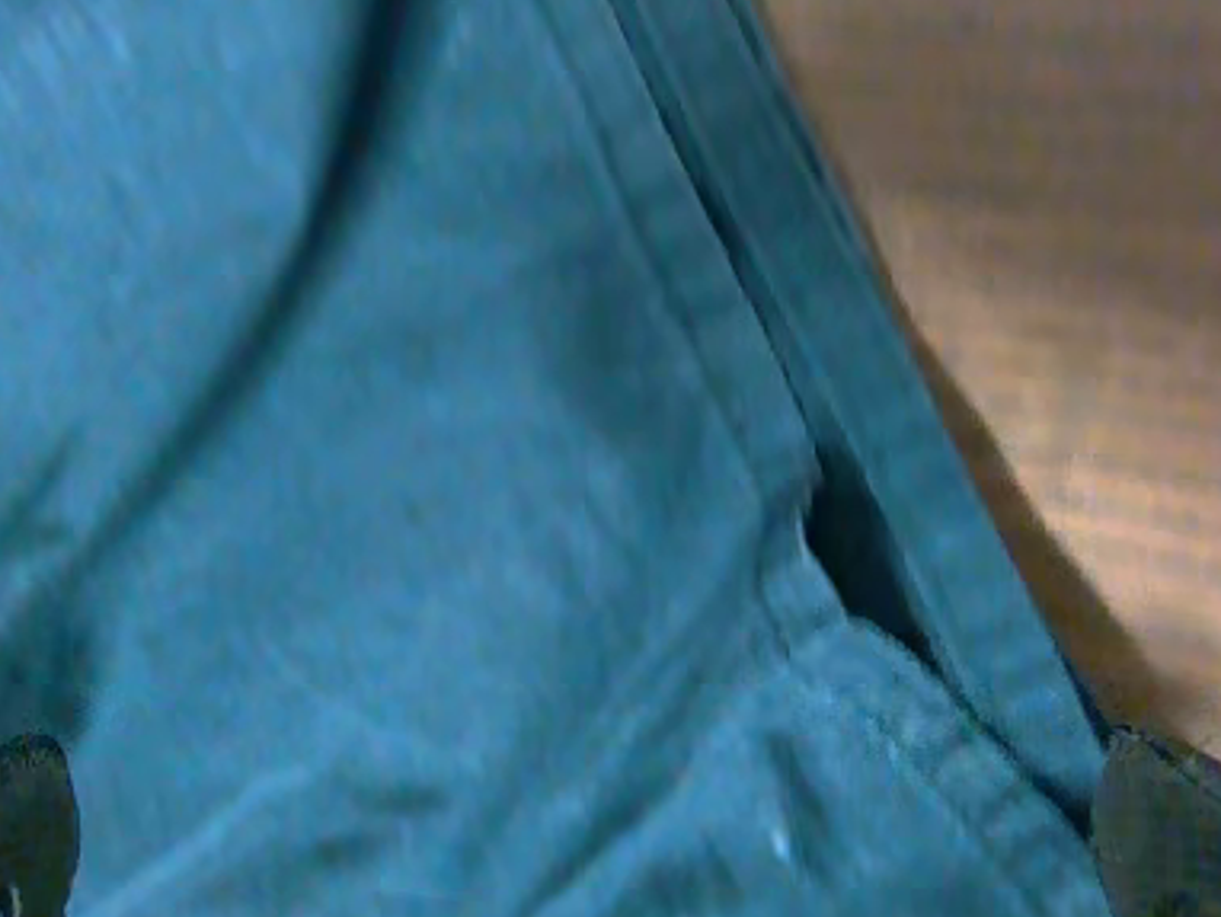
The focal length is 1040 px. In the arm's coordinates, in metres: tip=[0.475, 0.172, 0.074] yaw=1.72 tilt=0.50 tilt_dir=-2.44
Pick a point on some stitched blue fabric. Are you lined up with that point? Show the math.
Stitched blue fabric: at (247, 394)
Going straight down, the gripper lands at: (709, 642)
Gap right in the picture ≈ -0.087 m
Gap up in the picture ≈ 0.041 m
Picture right, in the arm's axes = (cos(yaw), sin(yaw)) = (cos(1.72), sin(1.72)) = (-0.149, 0.989)
Picture up, in the arm's axes = (-sin(yaw), cos(yaw)) = (-0.989, -0.149)
Move = gap right × picture right + gap up × picture up = -0.087 × (-0.149, 0.989) + 0.041 × (-0.989, -0.149) = (-0.028, -0.092) m
Goal = tip + move = (0.475, 0.172) + (-0.028, -0.092) = (0.447, 0.080) m
Length of the move = √((-0.028)² + (-0.092)²) = 0.096 m
Lined up (within 0.02 m)? 0.096 ≥ 0.02, so no
